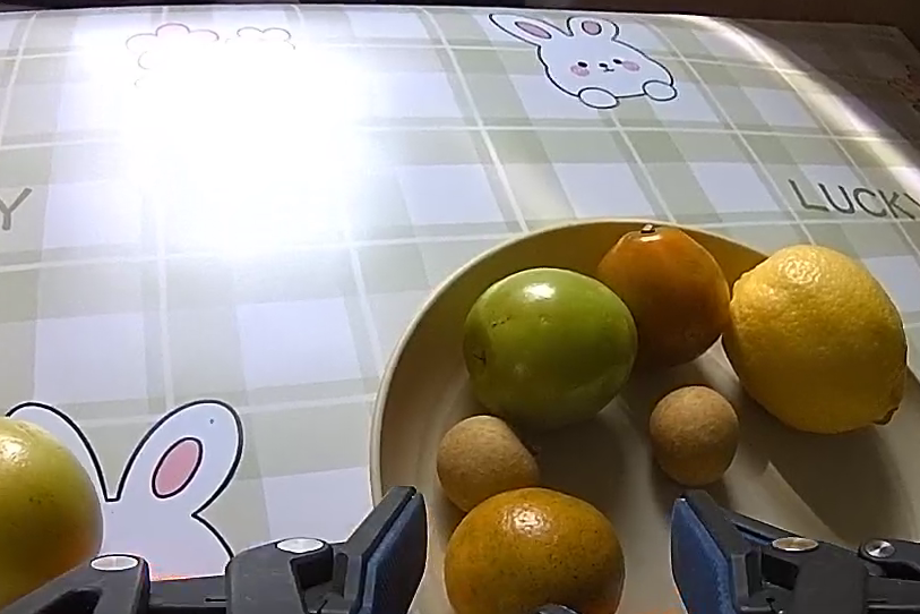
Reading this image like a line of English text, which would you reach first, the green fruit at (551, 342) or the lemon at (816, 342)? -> the green fruit
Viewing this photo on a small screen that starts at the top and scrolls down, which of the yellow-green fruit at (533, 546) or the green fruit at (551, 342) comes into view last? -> the yellow-green fruit
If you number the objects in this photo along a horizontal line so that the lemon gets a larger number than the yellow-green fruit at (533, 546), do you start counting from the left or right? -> left
